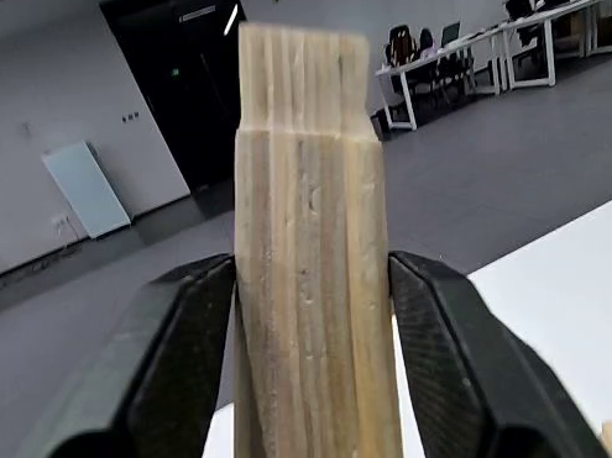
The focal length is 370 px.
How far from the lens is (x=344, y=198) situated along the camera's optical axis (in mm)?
98

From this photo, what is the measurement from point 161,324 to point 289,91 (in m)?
0.071

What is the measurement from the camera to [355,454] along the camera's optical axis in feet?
0.279

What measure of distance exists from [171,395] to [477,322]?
2.07 inches

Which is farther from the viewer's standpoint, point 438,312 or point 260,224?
point 260,224

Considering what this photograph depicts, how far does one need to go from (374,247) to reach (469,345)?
4.2cm

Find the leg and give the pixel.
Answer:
(308, 316)

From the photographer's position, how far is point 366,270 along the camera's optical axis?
0.308ft

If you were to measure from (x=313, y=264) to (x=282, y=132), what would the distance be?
0.036 meters

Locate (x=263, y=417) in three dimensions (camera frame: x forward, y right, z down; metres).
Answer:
(0.087, -0.010, 0.045)

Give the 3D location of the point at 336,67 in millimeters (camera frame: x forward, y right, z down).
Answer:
(110, 9, -46)

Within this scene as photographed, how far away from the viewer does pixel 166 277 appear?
79 mm

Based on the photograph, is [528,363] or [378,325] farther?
[378,325]

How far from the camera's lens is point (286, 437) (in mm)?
86

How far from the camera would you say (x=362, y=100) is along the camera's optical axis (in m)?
0.109

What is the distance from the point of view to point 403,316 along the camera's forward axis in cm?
8.3

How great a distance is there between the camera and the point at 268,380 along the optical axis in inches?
3.48
